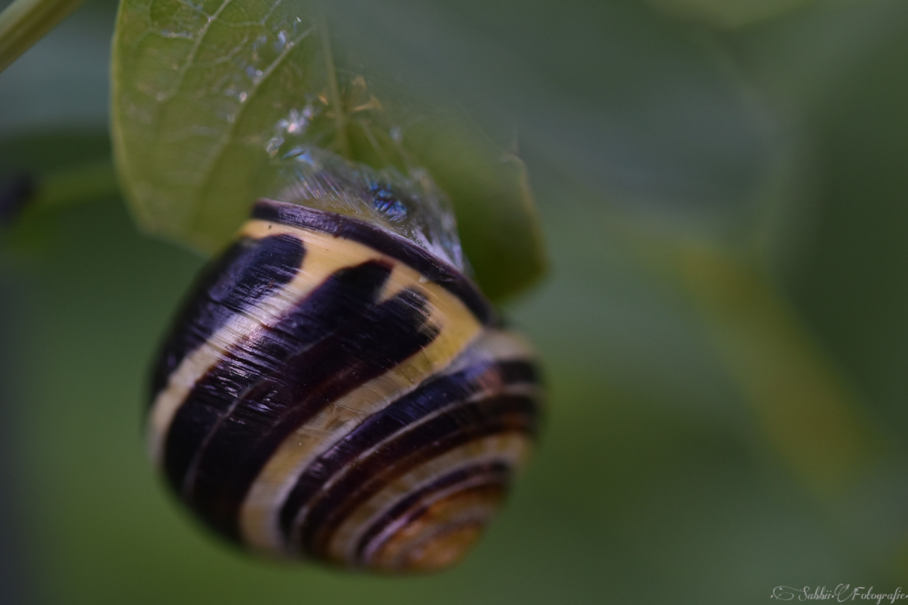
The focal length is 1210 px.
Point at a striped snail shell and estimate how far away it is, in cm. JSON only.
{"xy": [341, 396], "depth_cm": 5.7}
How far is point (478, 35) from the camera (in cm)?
5.5
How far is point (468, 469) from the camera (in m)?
0.063
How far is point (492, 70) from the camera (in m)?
0.056
